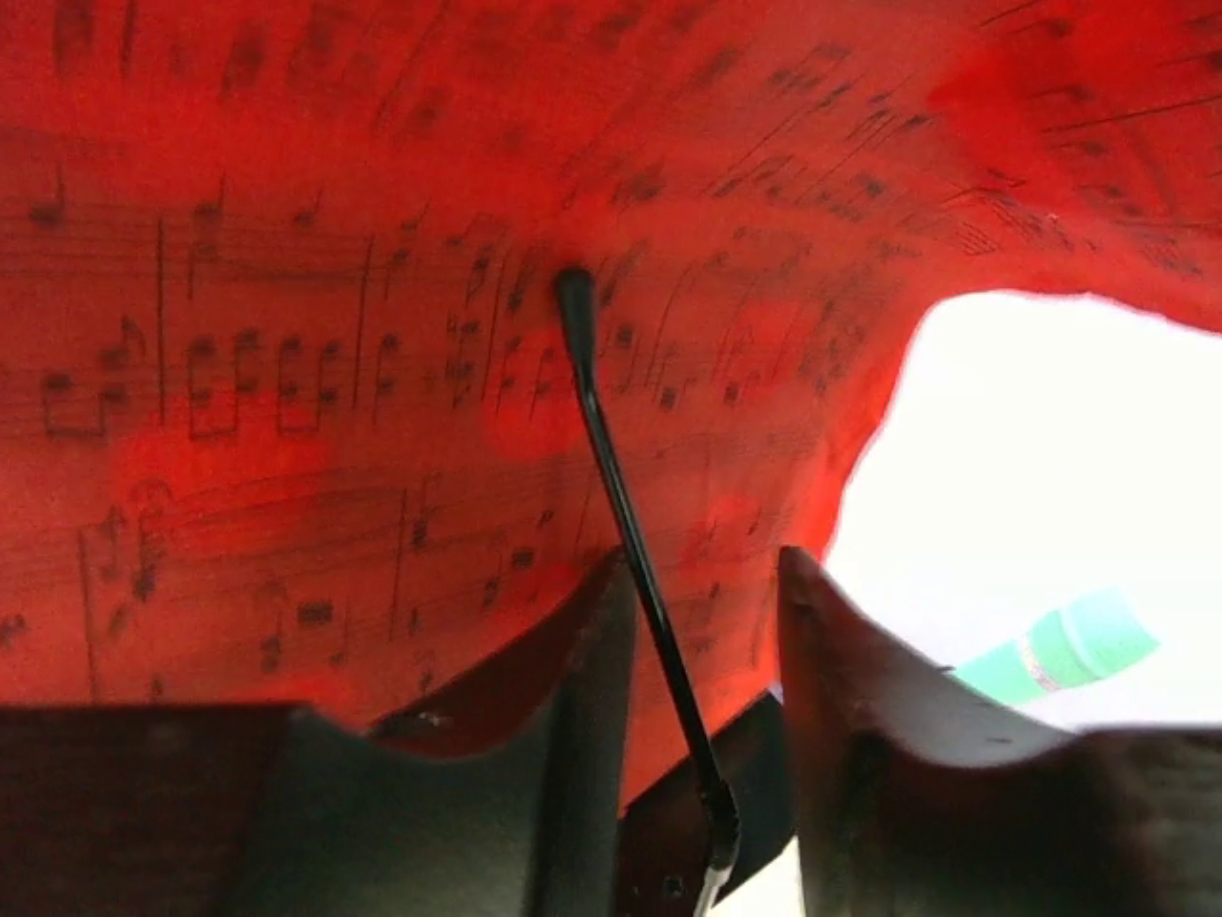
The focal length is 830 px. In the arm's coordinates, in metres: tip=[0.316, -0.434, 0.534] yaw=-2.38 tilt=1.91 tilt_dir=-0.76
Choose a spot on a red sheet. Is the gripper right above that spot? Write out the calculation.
Red sheet: at (245, 201)
Going straight down, the gripper lands at: (706, 565)
Error right in the picture ≈ -0.056 m
Error up in the picture ≈ -0.036 m (measured in the arm's xy plane; from this camera angle, the point appears above the landing spot)
Picture right, in the arm's axes = (cos(yaw), sin(yaw)) = (cos(-2.38), sin(-2.38)) = (-0.724, -0.690)
Picture up, in the arm's axes = (-sin(yaw), cos(yaw)) = (0.690, -0.724)
Move = error right · picture right + error up · picture up = -0.056 · (-0.724, -0.690) + (-0.036) · (0.690, -0.724) = (0.016, 0.065) m
Target = tip + move = (0.316, -0.434) + (0.016, 0.065) = (0.332, -0.369) m
Distance to move = √(0.016² + 0.065²) = 0.067 m
Lined up (within 0.02 m)? 0.067 ≥ 0.02, so no
